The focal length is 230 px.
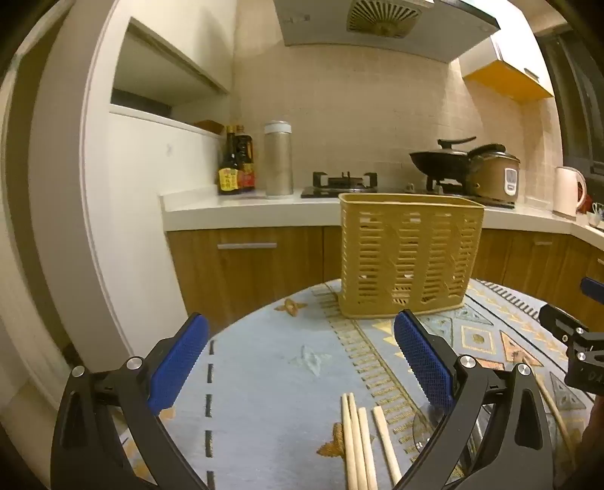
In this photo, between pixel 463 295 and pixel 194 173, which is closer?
pixel 463 295

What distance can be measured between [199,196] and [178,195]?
13.4 cm

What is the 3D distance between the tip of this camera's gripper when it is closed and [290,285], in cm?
43.2

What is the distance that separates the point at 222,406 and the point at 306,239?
15.60 inches

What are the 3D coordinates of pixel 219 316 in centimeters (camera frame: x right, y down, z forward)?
(-23.2, 18.8, 60.9)

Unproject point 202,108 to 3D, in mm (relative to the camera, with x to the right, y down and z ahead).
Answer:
(-487, -699, 913)

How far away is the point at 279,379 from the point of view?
196mm

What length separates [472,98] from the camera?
81.7cm

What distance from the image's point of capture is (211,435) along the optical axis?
0.132 meters

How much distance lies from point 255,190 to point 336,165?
0.391 m

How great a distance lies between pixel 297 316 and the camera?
0.294m

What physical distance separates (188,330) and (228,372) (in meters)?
0.148

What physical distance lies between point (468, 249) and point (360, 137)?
89.5 centimetres

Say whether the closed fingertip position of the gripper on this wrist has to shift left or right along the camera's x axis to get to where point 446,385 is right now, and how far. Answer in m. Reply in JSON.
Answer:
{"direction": "right", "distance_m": 0.046}

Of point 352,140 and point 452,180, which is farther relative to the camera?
point 352,140

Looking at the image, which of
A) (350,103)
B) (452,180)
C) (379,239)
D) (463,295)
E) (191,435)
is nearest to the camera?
(191,435)

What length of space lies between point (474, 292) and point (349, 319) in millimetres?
222

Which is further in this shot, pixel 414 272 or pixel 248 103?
pixel 248 103

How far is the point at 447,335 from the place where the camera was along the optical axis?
224 mm

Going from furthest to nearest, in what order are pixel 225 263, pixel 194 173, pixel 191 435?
pixel 194 173 > pixel 225 263 > pixel 191 435

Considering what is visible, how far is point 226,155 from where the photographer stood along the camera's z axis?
2.597ft

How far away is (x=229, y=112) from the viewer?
3.035ft

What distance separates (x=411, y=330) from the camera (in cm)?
8.6

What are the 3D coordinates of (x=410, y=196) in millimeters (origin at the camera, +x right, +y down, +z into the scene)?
(149, -74, 288)

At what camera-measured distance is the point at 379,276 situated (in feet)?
0.843

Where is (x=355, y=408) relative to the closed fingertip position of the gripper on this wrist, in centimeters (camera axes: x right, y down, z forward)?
(4.5, 9.9, 2.8)

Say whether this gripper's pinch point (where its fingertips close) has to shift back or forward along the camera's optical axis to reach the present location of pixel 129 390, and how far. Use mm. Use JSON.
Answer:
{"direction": "back", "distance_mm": 84}
